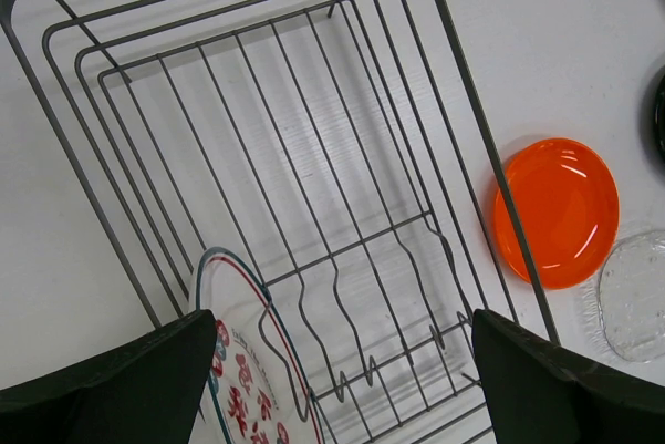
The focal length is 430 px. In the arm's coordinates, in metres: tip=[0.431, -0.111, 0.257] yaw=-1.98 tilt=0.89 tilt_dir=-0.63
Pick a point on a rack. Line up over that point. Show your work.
Rack: at (269, 135)
Going straight down, the gripper lands at: (281, 283)
Error right in the image ≈ -0.009 m
Error up in the image ≈ 0.126 m
Image right, in the arm's axes = (cos(yaw), sin(yaw)) = (cos(-1.98), sin(-1.98)) = (-0.398, -0.917)
Image up, in the arm's axes = (-sin(yaw), cos(yaw)) = (0.917, -0.398)
Move = error right · image right + error up · image up = -0.009 · (-0.398, -0.917) + 0.126 · (0.917, -0.398) = (0.119, -0.042) m
Goal = tip + move = (0.431, -0.111) + (0.119, -0.042) = (0.550, -0.153) m
Length of the move = √(0.119² + (-0.042)²) = 0.126 m
Lined up already (within 0.02 m)? 0.126 ≥ 0.02, so no
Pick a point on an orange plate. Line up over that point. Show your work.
Orange plate: at (561, 185)
Going straight down, the gripper lands at: (281, 283)
Error right in the image ≈ 0.287 m
Error up in the image ≈ 0.094 m
Image right, in the arm's axes = (cos(yaw), sin(yaw)) = (cos(-1.98), sin(-1.98)) = (-0.398, -0.917)
Image up, in the arm's axes = (-sin(yaw), cos(yaw)) = (0.917, -0.398)
Move = error right · image right + error up · image up = 0.287 · (-0.398, -0.917) + 0.094 · (0.917, -0.398) = (-0.028, -0.301) m
Goal = tip + move = (0.431, -0.111) + (-0.028, -0.301) = (0.403, -0.412) m
Length of the move = √((-0.028)² + (-0.301)²) = 0.302 m
Lined up already (within 0.02 m)? 0.302 ≥ 0.02, so no
